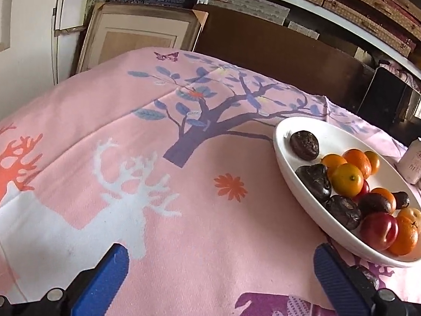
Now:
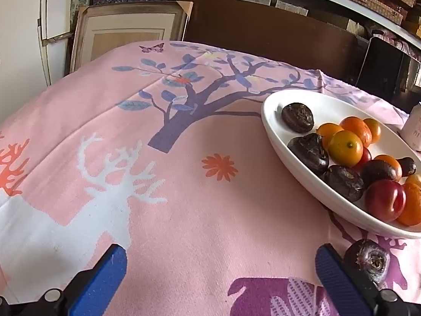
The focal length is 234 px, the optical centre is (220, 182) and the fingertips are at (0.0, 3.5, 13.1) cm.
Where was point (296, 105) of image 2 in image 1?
[304, 133]
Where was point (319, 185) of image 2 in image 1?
[321, 212]
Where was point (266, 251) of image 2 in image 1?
[269, 269]
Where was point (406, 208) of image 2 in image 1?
[397, 239]
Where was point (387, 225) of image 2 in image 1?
[378, 254]
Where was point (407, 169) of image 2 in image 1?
[401, 202]
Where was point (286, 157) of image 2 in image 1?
[293, 183]
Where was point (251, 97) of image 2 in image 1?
[261, 119]
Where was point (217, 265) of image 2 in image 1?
[225, 280]
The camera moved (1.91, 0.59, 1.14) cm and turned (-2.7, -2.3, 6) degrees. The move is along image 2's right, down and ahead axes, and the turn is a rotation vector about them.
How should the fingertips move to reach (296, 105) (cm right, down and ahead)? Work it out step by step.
In image 1: (304, 133)
Lens distortion: large, but it mostly cancels out here
Corrected for the turn = (304, 133) rotated by (2.7, 2.3, -6) degrees = (309, 111)
Parallax in x = 309 − 296 = 13 px
Pixels from centre = 309 − 220 = 89 px
Depth = (focal length × move right − pixels from centre × move ahead) ÷ parallax = (234 × 1.91 − 89 × 1.14) ÷ 13 = (446.94 − 101.46) ÷ 13 = 345.48 ÷ 13 = 26.6 cm
Right of the camera ≈ 9.3 cm
Down from the camera ≈ -9.4 cm
From the fingertips = (right, down, depth) − fingertips = (9.3, -9.4, 26.6) − (0.0, 3.5, 13.1) = (9.3, -12.9, 13.5) cm
Would closing now pinch that exact spot? no
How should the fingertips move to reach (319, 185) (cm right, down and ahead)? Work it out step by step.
In image 1: (321, 212)
Lens distortion: too large to triangulate
Depth ≈ 16.1 cm
Right of the camera ≈ 7.3 cm
Down from the camera ≈ 0.3 cm
From the fingertips = (right, down, depth) − fingertips = (7.3, 0.3, 16.1) − (0.0, 3.5, 13.1) = (7.3, -3.2, 3.0) cm
Would closing now pinch that exact spot? no
